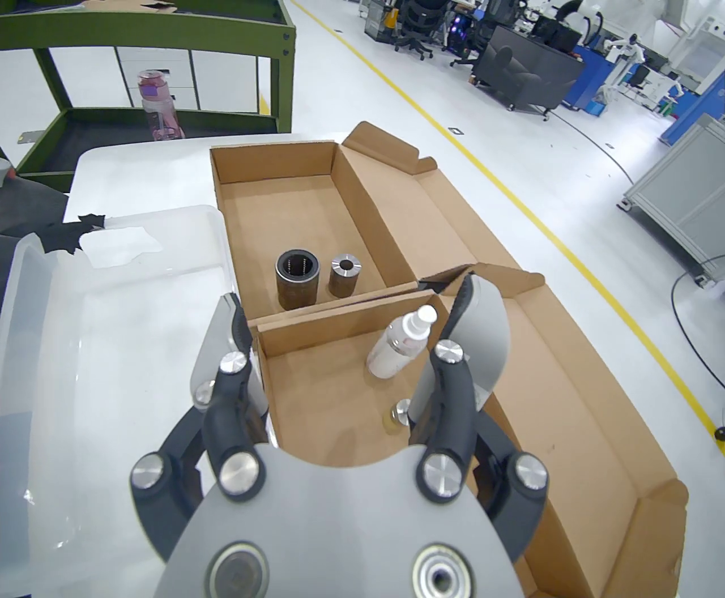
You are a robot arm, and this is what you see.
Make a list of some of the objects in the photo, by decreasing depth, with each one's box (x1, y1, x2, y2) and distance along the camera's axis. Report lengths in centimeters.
1. black office chair: [394, 0, 448, 61], 335.5 cm
2. black office chair: [450, 20, 496, 67], 326.7 cm
3. blue cabinet: [562, 46, 615, 109], 318.2 cm
4. pink water bottle: [138, 70, 185, 140], 64.8 cm
5. green metal cart: [0, 0, 296, 192], 46.7 cm
6. open cardboard box: [211, 123, 476, 324], 43.0 cm
7. metal cylinder: [328, 254, 361, 298], 36.9 cm
8. metal cylinder: [275, 249, 319, 310], 34.4 cm
9. open cardboard box: [213, 123, 688, 598], 24.9 cm
10. white spray bottle: [366, 305, 437, 379], 24.5 cm

